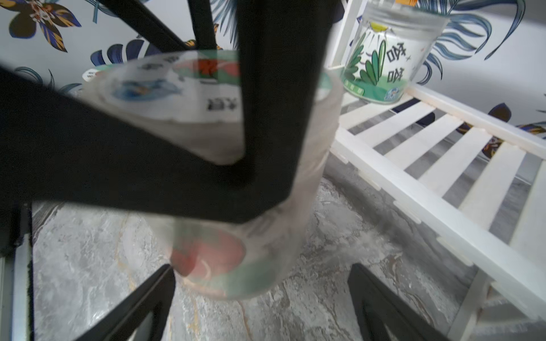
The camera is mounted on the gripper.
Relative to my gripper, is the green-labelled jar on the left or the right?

right

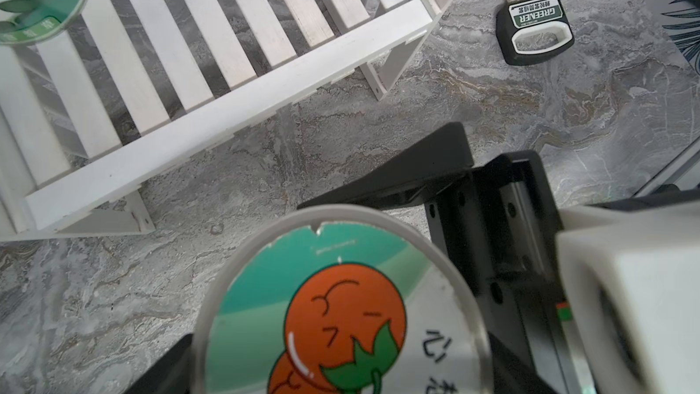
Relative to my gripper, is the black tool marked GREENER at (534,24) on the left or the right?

right

